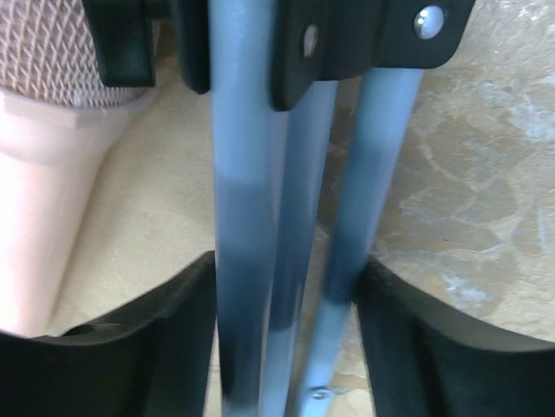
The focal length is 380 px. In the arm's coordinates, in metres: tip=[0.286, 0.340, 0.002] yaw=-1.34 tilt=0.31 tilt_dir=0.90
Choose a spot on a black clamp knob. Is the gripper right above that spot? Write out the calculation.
Black clamp knob: at (120, 17)
Going straight down, the gripper lands at: (286, 280)
Gap right in the image: about -0.024 m
Gap up in the image: about 0.095 m
Image right, in the arm's axes = (cos(yaw), sin(yaw)) = (cos(-1.34), sin(-1.34)) = (0.229, -0.973)
Image up, in the arm's axes = (-sin(yaw), cos(yaw)) = (0.973, 0.229)
Move = gap right * image right + gap up * image up = -0.024 * (0.229, -0.973) + 0.095 * (0.973, 0.229) = (0.087, 0.045) m
New position = tip + move = (0.286, 0.340) + (0.087, 0.045) = (0.373, 0.385) m
Distance to move = sqrt(0.087^2 + 0.045^2) = 0.098 m
Lined up (within 0.02 m)? 0.098 >= 0.02, so no
